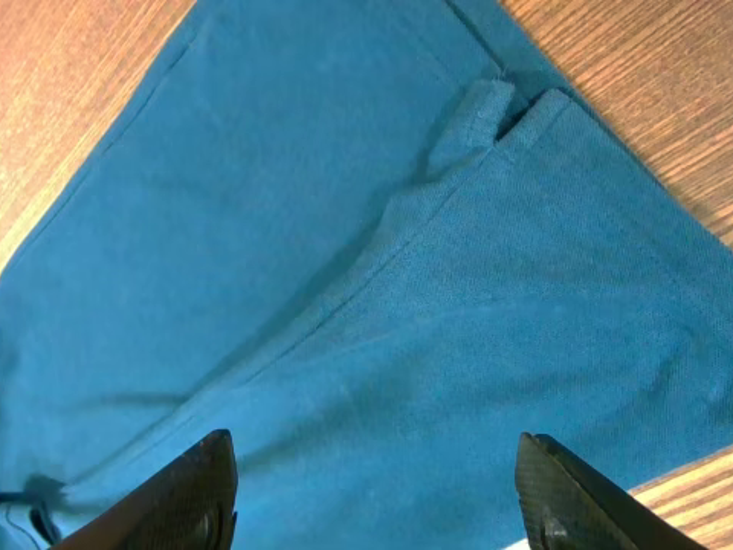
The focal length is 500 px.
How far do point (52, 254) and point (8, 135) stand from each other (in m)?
0.096

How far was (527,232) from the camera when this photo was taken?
0.218 metres

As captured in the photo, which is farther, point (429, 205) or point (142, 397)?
point (142, 397)

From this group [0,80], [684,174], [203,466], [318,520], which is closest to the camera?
[203,466]

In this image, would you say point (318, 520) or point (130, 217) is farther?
point (130, 217)

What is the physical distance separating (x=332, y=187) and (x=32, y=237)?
0.809 feet

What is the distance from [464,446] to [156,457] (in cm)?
20.9

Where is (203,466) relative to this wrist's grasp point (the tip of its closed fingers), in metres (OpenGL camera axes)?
(-0.029, 0.005, 0.017)

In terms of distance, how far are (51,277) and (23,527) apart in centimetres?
20.0

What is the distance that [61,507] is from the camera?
0.375 m

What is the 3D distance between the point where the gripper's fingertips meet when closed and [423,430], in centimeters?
15.9

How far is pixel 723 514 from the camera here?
0.193 metres

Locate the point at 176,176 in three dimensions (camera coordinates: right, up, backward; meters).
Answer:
(-0.114, 0.059, -0.302)

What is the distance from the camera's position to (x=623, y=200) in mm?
200

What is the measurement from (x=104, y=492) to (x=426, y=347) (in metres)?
0.268

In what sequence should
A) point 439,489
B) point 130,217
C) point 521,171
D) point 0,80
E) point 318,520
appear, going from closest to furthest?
point 521,171
point 439,489
point 318,520
point 130,217
point 0,80

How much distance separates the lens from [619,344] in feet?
0.672

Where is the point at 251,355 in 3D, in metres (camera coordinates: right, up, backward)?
(-0.066, -0.046, -0.289)

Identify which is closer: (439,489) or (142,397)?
(439,489)

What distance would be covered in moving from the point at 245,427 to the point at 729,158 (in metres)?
0.274

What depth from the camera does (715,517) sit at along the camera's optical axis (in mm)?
195

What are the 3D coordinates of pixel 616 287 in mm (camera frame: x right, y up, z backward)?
(105, -5, -203)

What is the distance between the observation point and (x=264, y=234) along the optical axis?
27.8 centimetres

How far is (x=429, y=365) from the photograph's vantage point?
0.796ft

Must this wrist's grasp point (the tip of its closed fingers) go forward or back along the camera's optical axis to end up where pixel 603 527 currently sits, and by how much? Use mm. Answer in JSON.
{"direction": "back", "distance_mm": 34}

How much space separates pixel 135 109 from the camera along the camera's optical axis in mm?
310

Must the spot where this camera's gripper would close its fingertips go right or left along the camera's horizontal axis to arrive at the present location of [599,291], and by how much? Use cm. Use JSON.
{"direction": "right", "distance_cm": 9.5}
